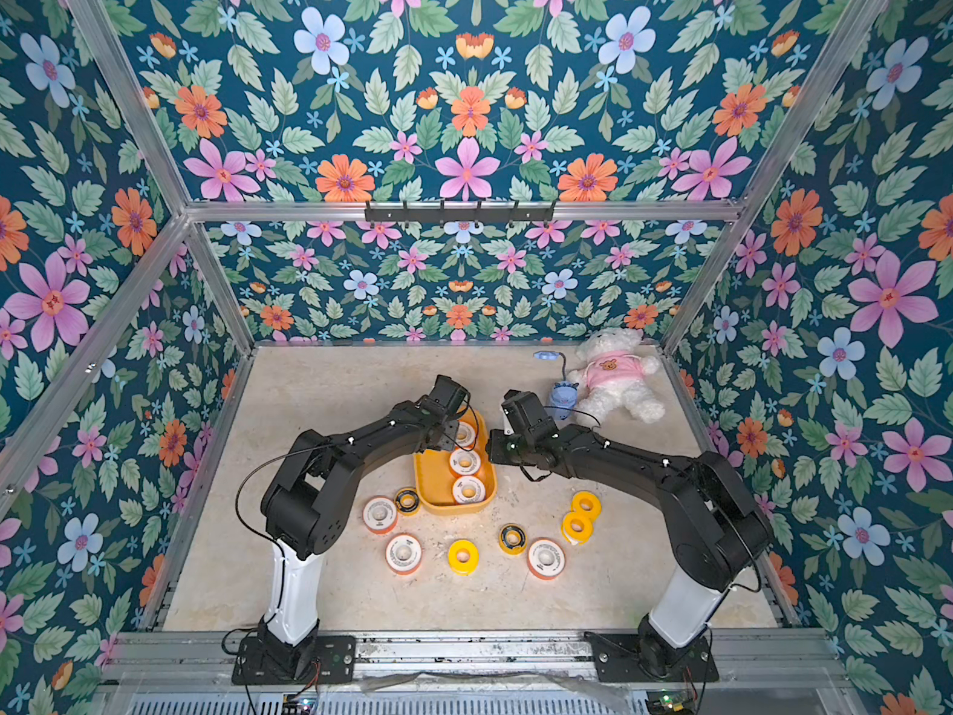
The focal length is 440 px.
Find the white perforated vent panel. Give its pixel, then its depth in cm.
(486, 710), 71.2 cm
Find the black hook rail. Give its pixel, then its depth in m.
(403, 215), 0.937 m
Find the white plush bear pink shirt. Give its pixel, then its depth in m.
(612, 372), 1.059 m
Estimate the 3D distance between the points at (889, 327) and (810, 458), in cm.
26.6
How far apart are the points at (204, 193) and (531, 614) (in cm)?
105.6
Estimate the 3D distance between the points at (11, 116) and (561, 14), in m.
0.80
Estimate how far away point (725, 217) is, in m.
0.95
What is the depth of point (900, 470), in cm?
65.9
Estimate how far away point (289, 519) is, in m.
0.53
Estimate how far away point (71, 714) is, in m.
0.69
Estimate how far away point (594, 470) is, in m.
0.63
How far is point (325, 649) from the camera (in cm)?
75.7
